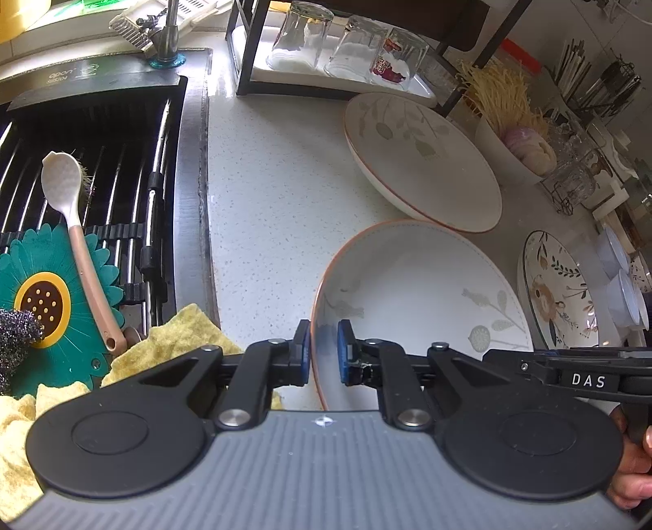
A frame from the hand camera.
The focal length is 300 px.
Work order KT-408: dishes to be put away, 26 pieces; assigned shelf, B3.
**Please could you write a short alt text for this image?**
A black and grey gripper handles a leaf-patterned white dish on a kitchen counter beside a sink.

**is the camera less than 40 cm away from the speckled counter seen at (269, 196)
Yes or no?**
Yes.

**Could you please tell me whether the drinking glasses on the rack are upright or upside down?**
Upside down

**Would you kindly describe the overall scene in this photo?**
A two-jawed gripper reaches over a pale kitchen counter and holds a white dish with a brown rim and a leaf pattern. To the left is a dark sink with a roll-up rack, a brush, a teal flower-shaped item and a yellow cloth. Other dishes, upturned glasses and assorted kitchenware sit towards the back and right.

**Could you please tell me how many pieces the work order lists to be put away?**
The work order lists 26 pieces to be put away.

